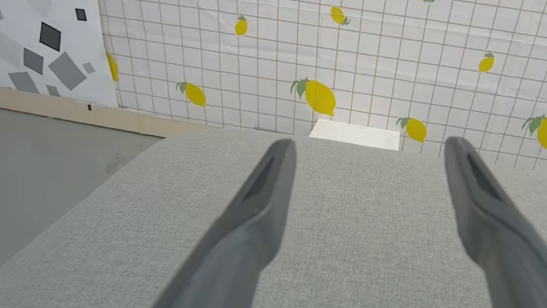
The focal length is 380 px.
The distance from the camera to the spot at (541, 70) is 72.6 centimetres.
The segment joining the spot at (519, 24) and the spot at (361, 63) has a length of 35.5 centimetres.
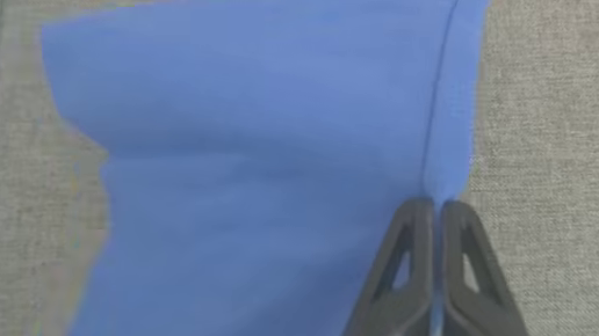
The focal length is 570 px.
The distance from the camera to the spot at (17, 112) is 18.8 centimetres.
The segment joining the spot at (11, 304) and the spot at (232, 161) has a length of 7.0 centimetres.
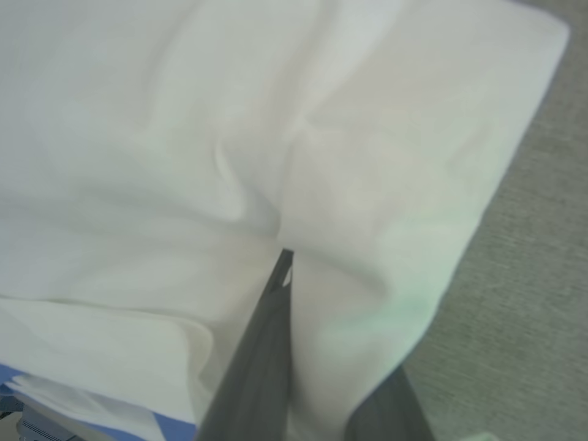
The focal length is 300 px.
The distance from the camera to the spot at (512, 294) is 8.9 centimetres.
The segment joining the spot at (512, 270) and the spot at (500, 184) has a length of 2.6 centimetres.
